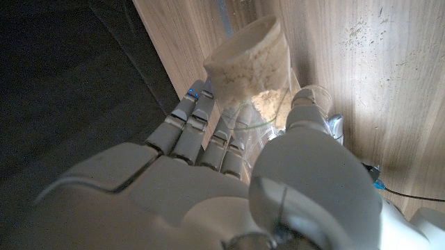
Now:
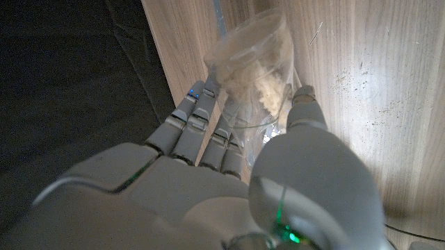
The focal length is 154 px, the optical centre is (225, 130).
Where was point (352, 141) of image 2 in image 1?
[364, 100]
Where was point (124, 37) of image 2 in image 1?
[103, 9]
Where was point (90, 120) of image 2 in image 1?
[87, 110]
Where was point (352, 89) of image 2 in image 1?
[368, 43]
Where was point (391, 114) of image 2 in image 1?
[410, 67]
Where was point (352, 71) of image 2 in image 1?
[369, 20]
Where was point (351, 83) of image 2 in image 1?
[367, 35]
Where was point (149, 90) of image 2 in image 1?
[142, 69]
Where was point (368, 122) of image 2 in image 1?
[383, 78]
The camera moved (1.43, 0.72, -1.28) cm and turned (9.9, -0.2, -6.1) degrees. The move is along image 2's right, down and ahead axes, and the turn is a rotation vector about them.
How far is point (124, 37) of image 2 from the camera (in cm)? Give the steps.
Match in image 1: (103, 9)
Lens distortion: small, but non-square pixels can throw off triangulation
Depth by eye: about 46.0 cm
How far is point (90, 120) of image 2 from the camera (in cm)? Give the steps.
Match in image 1: (87, 110)
Lens distortion: small
With the camera's turn undone = (87, 110) rotated by (-9.9, 0.2, 6.1) degrees = (92, 122)
Shift in x = 92 - 90 = 2 px, too small to triangulate
Depth by eye: about 37.8 cm
